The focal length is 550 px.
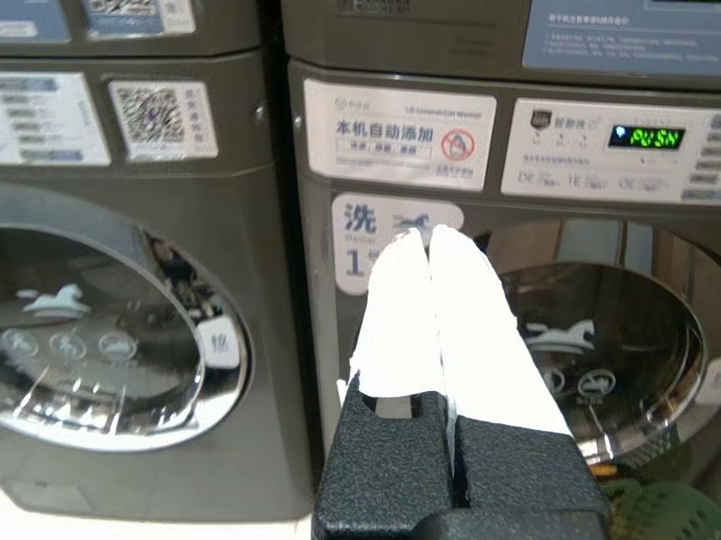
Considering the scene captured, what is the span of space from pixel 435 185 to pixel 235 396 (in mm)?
513

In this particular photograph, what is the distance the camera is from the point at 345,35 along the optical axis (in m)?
0.509

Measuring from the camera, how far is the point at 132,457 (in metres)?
1.037

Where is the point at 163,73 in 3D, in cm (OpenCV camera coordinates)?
(-19.7, -19.8, 56.6)

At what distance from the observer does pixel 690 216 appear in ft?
1.905

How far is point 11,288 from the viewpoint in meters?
0.792

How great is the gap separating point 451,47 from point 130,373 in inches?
27.54

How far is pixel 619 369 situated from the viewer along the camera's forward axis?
76.9cm

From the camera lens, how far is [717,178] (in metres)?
0.546

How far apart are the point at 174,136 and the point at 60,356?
45.9 cm

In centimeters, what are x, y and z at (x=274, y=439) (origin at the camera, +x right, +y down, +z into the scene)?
(-15.1, 30.0, 99.3)

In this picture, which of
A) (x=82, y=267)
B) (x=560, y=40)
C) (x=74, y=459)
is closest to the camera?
(x=560, y=40)

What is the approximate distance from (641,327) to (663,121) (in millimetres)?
309

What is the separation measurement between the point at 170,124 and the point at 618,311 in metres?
0.580

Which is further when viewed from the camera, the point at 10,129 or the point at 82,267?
the point at 82,267

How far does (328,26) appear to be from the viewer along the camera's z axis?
19.93 inches

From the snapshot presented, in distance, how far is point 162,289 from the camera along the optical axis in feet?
2.513

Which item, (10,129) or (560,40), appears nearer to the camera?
(560,40)

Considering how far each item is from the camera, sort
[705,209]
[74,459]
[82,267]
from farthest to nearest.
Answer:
1. [74,459]
2. [82,267]
3. [705,209]

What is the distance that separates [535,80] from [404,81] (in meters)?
0.120

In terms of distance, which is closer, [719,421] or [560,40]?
[560,40]

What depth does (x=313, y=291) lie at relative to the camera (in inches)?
29.68

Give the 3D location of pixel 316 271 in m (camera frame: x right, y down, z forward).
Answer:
(-0.055, 0.002, 0.724)
